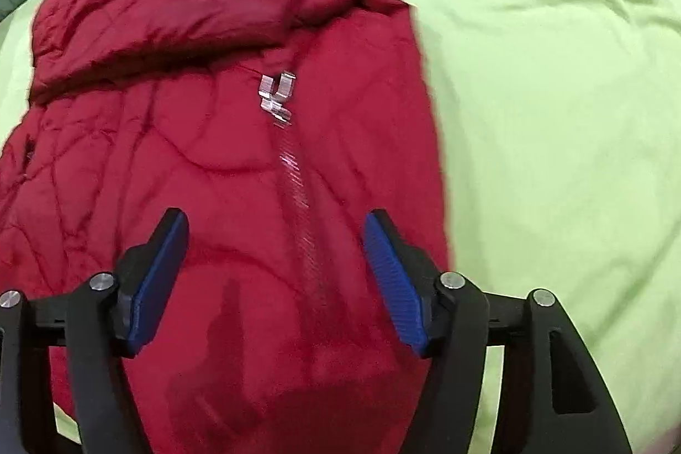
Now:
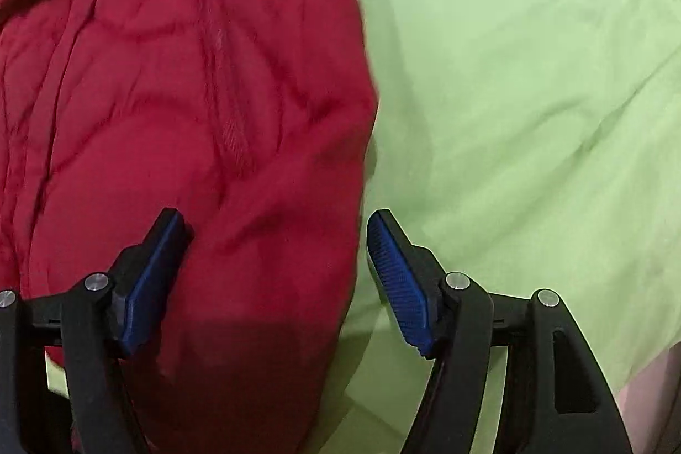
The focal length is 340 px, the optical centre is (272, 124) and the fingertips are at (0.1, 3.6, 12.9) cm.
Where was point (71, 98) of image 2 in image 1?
[134, 219]
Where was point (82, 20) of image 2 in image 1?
[138, 127]
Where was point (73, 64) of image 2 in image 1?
[132, 180]
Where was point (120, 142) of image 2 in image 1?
[195, 280]
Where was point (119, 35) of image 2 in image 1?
[182, 158]
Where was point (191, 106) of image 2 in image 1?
[272, 262]
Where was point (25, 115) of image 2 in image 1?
[83, 222]
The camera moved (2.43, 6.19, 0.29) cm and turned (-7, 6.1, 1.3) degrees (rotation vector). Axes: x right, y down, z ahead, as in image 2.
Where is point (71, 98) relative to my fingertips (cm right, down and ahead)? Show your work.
In image 1: (134, 219)
Lens distortion: too large to triangulate
Estimated depth ≈ 20.8 cm
Right of the camera ≈ -14.1 cm
Down from the camera ≈ -1.8 cm
From the fingertips = (right, down, depth) - fingertips = (-14.1, -1.8, 20.8) - (0.1, 3.6, 12.9) = (-14.2, -5.4, 7.9) cm
If I closed now, would that point be between the fingertips? no
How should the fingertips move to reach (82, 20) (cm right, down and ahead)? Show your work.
In image 1: (138, 127)
Lens distortion: too large to triangulate
Estimated depth ≈ 24.8 cm
Right of the camera ≈ -16.3 cm
Down from the camera ≈ -8.9 cm
From the fingertips = (right, down, depth) - fingertips = (-16.3, -8.9, 24.8) - (0.1, 3.6, 12.9) = (-16.4, -12.5, 11.9) cm
If I closed now, would that point be between the fingertips? no
